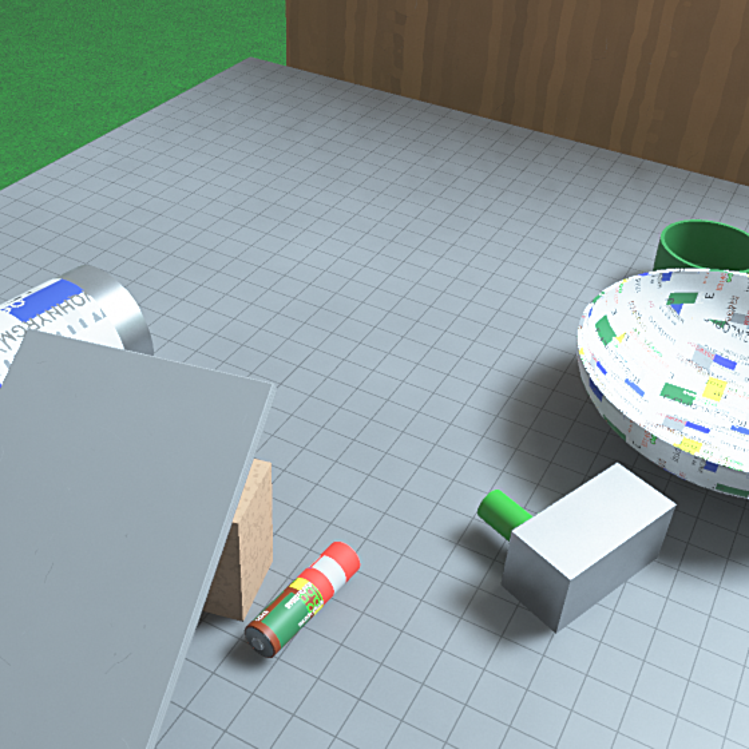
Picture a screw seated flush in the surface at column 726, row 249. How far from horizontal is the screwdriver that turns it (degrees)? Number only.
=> 2
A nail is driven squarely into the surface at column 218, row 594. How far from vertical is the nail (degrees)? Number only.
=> 90
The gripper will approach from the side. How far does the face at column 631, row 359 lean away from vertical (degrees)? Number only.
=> 57
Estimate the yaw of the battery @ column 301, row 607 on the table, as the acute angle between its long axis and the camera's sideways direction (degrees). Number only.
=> 54
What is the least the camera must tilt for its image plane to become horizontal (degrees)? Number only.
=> 52
